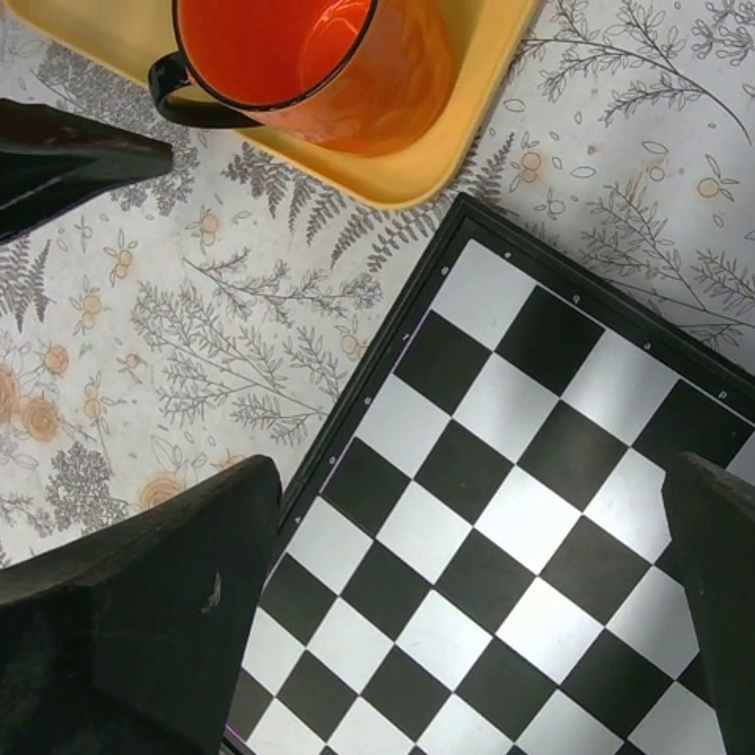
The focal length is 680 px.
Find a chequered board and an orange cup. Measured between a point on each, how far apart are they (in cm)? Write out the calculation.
Chequered board: at (475, 629), depth ≈ 31.1 cm
Orange cup: at (323, 51), depth ≈ 32.9 cm
Gap in the image plane ≈ 28.5 cm
Depth gap = 32.9 - 31.1 = 1.8 cm
Total distance = √(gap in the image plane² + depth gap²) = √(28.5² + 1.8²) = 28.6 cm
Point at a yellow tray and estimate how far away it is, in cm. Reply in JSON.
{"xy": [142, 40], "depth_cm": 36.7}
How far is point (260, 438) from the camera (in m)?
0.365
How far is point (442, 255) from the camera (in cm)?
30.4
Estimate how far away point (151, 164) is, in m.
0.274
